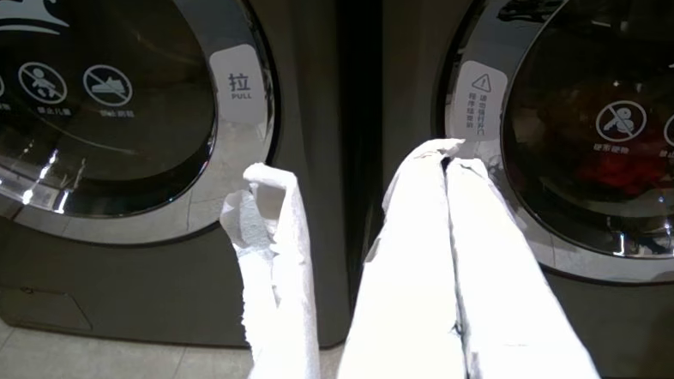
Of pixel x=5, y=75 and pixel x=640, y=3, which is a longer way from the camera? Pixel x=5, y=75.
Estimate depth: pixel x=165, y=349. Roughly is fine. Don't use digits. One hundred ten centimetres.
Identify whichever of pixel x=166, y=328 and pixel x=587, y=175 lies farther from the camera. Pixel x=166, y=328.
